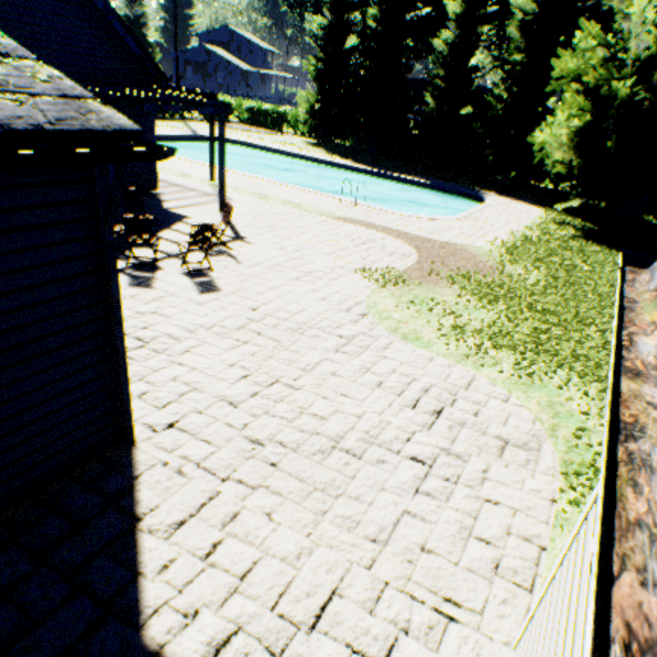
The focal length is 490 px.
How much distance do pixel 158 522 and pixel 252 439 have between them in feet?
5.41

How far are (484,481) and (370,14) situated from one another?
3707cm

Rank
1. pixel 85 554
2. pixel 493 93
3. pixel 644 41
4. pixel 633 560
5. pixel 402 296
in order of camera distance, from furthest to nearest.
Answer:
pixel 493 93 > pixel 644 41 > pixel 402 296 > pixel 85 554 > pixel 633 560

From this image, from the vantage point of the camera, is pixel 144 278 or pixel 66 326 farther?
pixel 144 278

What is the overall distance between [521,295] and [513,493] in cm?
798

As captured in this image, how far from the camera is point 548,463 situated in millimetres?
6473

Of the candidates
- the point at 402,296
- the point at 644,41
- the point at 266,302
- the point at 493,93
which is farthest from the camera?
the point at 493,93

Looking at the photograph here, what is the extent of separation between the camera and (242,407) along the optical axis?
22.5 feet

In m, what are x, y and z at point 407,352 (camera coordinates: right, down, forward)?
(1.49, 0.48, 9.02)

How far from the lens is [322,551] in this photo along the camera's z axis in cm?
476

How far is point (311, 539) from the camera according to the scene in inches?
192

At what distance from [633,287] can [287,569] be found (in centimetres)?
380

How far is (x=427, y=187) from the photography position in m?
29.2

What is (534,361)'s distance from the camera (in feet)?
30.7

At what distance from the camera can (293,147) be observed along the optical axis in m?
35.4

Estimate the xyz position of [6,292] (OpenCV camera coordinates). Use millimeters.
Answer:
(-2688, -283, 4258)

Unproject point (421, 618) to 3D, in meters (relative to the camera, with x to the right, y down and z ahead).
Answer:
(0.85, 2.67, 4.20)

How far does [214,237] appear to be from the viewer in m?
12.8

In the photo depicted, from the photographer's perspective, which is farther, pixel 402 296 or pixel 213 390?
pixel 402 296

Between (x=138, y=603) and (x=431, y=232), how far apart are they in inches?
631

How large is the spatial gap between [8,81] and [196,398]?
164 inches

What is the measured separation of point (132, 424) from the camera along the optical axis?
5802 mm

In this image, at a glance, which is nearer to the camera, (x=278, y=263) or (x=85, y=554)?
(x=85, y=554)
